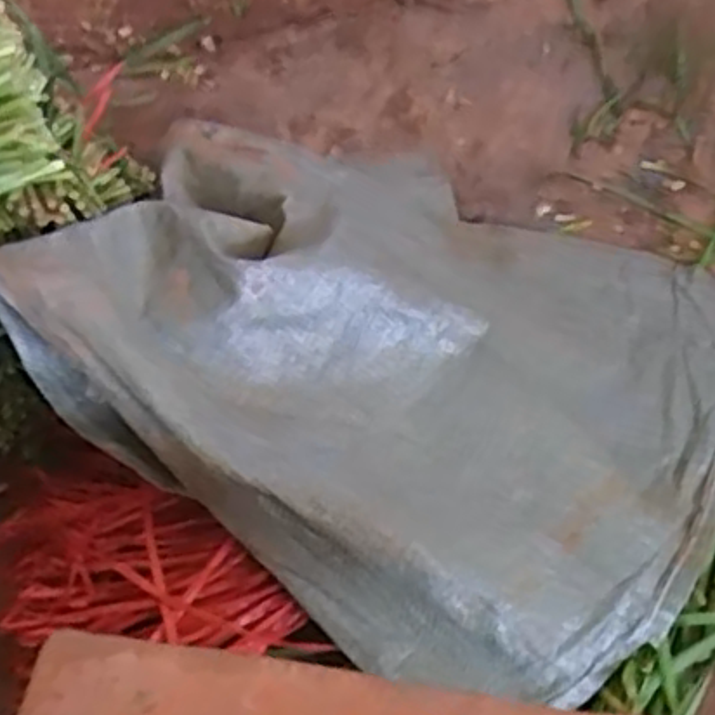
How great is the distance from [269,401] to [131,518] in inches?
4.97

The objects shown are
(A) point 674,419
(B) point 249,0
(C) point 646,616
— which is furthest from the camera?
(B) point 249,0

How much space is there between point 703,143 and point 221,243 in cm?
52.6

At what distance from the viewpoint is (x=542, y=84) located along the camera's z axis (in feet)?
3.35

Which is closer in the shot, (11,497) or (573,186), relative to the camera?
(11,497)

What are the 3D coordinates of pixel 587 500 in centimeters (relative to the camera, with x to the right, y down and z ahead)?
(15.8, 9.9, 65.8)

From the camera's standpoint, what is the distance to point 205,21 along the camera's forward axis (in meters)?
1.11

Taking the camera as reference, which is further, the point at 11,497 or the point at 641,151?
the point at 641,151

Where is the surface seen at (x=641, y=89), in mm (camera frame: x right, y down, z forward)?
(289, -272, 986)

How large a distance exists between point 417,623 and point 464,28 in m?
0.75

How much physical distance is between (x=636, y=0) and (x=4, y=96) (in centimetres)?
76.5

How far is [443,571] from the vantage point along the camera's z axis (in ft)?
1.98

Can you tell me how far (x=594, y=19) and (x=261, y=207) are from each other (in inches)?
20.49

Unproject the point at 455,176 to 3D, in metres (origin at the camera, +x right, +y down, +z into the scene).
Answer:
(0.096, -0.175, 0.944)

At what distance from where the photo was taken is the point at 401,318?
0.69m

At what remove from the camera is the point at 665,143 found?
0.95 meters

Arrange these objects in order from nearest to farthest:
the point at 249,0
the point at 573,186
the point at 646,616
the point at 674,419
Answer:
the point at 646,616 → the point at 674,419 → the point at 573,186 → the point at 249,0

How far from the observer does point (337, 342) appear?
0.68 m

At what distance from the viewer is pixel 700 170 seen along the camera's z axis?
3.038ft

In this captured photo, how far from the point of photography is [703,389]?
741mm

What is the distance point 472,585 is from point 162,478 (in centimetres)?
21.4

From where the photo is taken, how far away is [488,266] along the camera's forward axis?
869 millimetres

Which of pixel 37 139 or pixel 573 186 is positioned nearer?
pixel 37 139
